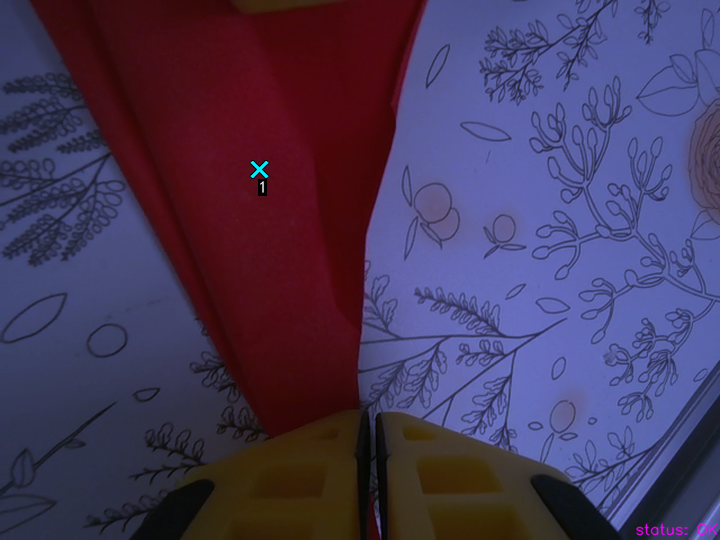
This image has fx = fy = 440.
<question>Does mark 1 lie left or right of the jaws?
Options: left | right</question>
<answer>left</answer>
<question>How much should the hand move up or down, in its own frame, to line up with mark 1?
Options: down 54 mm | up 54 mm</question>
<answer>up 54 mm</answer>
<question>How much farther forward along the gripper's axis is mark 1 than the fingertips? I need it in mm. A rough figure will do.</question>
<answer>9 mm</answer>
